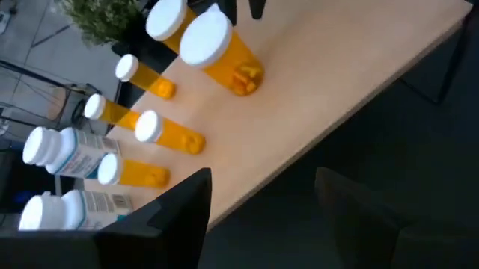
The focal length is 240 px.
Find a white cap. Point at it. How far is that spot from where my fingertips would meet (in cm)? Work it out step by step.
Where the fingertips would meet: at (263, 179), depth ≈ 11.0 cm
White cap: at (208, 33), depth ≈ 17.9 cm
Forward = object depth − fingertip depth = 17.9 − 11.0 = 6.9 cm
Right of the fingertips ≈ -3.5 cm
Down from the fingertips ≈ -9.6 cm
Distance = √(forward² + right² + down²) = √(6.9² + (-3.5)² + (-9.6)²) = 12.3 cm
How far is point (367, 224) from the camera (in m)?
0.069
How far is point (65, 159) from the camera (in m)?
0.256
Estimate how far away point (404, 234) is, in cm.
5.6
